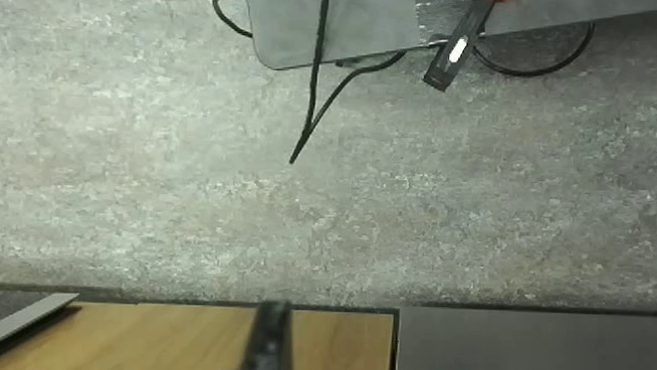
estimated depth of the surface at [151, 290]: 144cm.
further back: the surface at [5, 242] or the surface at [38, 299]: The surface at [5, 242].
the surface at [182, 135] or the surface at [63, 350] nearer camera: The surface at [63, 350].
